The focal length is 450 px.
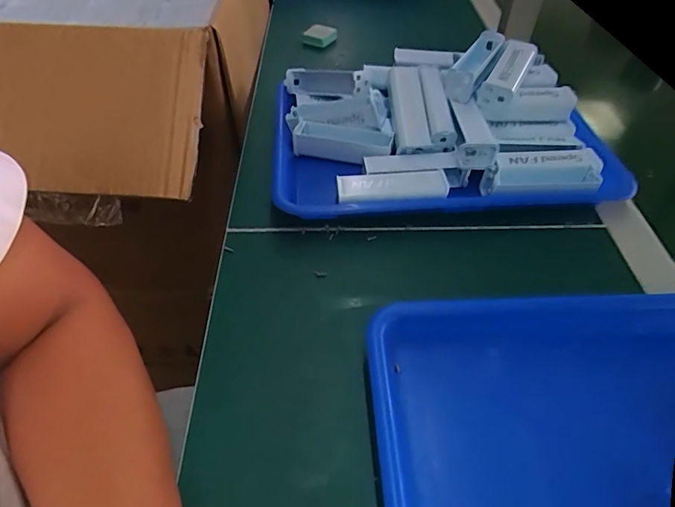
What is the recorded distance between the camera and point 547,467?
0.288m

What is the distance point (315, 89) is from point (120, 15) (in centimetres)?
36.3

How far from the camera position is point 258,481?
0.271 metres

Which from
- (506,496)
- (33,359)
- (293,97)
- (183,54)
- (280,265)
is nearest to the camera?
(33,359)

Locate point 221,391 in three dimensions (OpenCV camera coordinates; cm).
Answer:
(-7.8, 9.3, 30.7)

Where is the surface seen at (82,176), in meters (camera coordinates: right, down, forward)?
(-0.230, -0.070, 0.410)

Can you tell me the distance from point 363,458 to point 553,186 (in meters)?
0.291

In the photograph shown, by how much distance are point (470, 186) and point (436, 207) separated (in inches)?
2.29

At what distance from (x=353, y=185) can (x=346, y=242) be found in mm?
54

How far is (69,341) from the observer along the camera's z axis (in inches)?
10.06

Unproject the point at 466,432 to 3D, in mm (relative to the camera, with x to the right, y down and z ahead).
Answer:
(85, 117, 297)

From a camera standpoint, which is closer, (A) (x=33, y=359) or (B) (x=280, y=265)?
(A) (x=33, y=359)

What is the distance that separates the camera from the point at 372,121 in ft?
1.496

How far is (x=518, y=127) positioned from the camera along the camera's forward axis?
0.488 meters

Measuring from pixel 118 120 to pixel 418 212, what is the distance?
0.951ft

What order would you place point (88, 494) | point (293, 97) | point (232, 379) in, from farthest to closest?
point (293, 97)
point (232, 379)
point (88, 494)

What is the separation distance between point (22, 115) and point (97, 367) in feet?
0.984

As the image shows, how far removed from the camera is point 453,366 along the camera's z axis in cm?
31.3

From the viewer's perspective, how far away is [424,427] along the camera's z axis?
296 mm

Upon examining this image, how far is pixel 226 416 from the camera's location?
29.6cm

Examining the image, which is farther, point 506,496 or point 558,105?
point 558,105

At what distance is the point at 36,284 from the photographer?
260 millimetres

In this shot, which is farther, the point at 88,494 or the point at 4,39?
the point at 4,39
